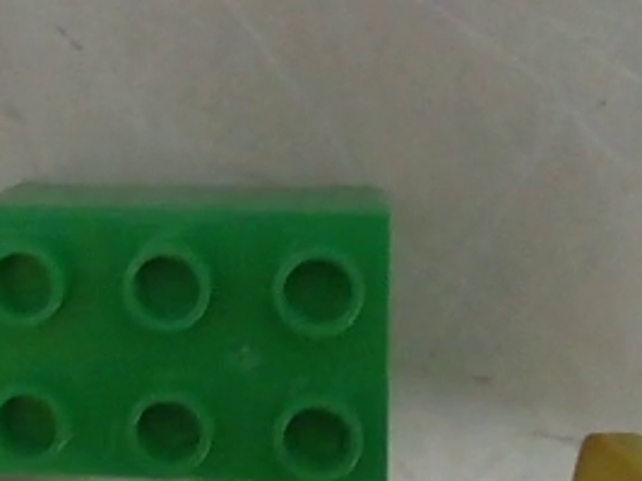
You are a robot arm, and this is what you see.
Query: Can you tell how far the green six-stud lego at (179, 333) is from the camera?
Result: Close to 10.4 centimeters.
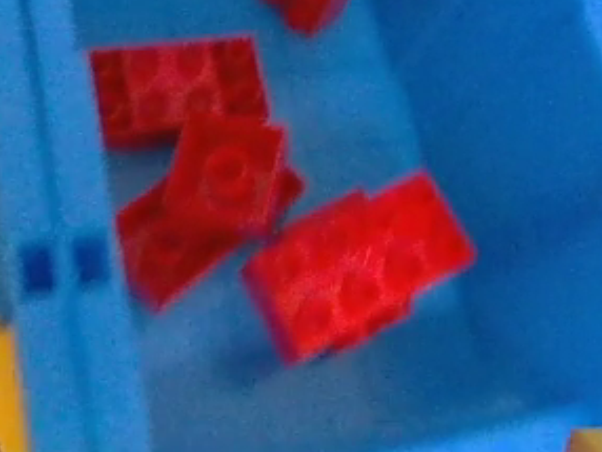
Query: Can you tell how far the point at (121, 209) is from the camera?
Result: Close to 25.7 centimeters.
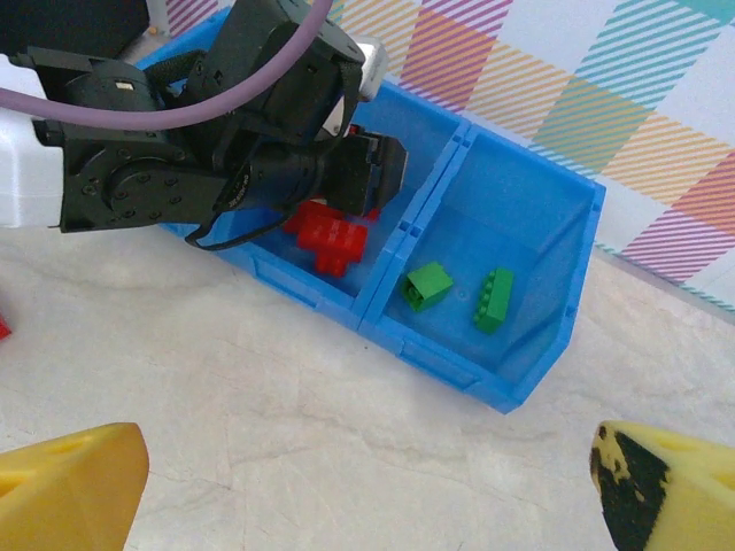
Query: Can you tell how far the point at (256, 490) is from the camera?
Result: Close to 35.5 centimeters.
